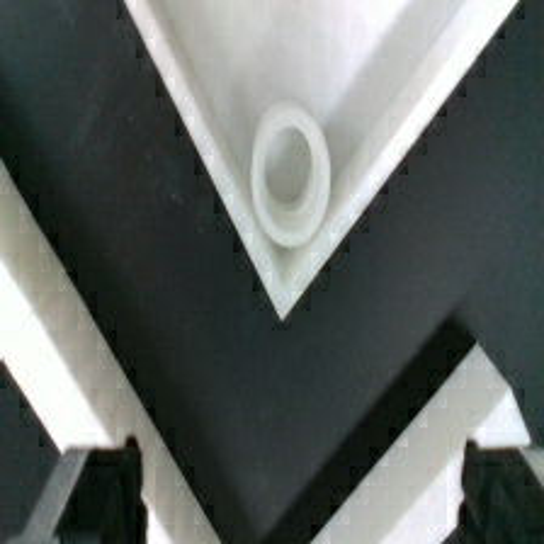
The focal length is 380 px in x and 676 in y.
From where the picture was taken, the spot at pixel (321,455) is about 210mm away.
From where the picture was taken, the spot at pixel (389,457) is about 207mm away.
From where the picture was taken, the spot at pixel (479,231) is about 192mm away.
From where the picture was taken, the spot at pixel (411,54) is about 176mm away.
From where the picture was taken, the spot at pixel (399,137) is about 151mm away.
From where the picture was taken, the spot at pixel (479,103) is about 182mm away.
